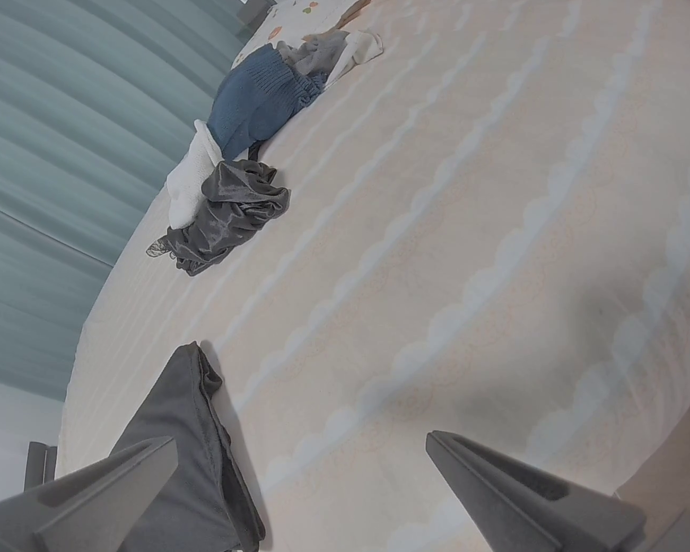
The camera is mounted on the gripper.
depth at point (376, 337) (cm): 17
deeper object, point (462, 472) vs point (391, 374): point (391, 374)
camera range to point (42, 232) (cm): 101
